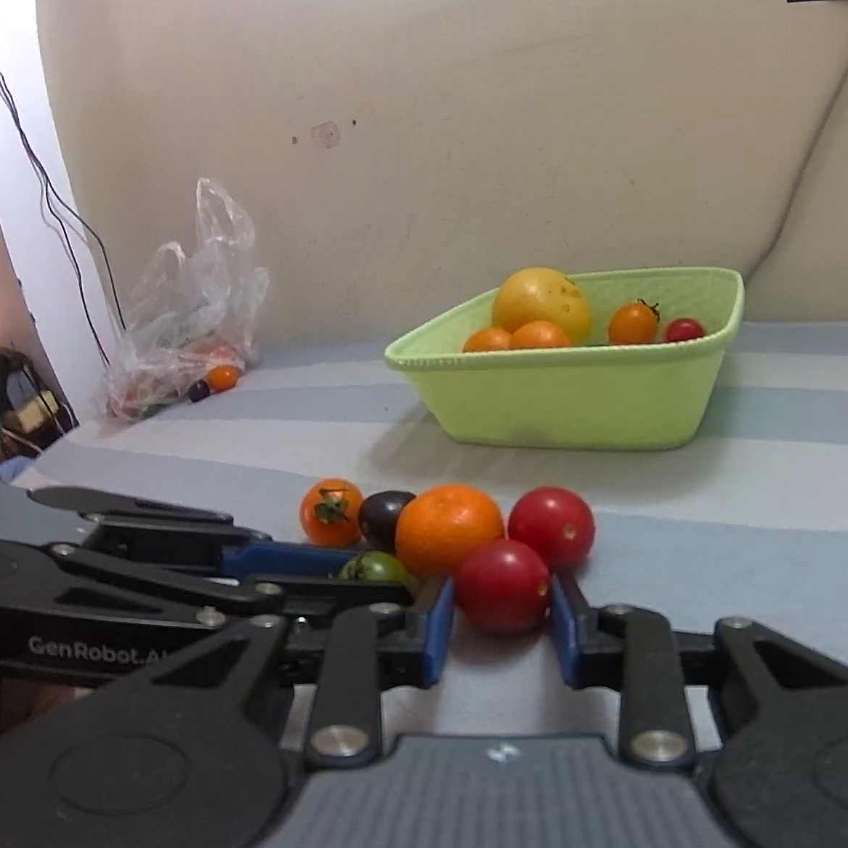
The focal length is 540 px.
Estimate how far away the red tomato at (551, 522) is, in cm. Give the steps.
Real size ~ 2.9 cm
Edges: (520, 499), (589, 550)
Apparent size = sqrt((589 - 520)**2 + (550 - 499)**2) = 86 px
Depth = focal length * real size / apparent size = 540 * 2.9 / 86 = 18.2 cm
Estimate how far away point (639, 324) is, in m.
0.33
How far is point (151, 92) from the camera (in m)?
0.46
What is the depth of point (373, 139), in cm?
41.9
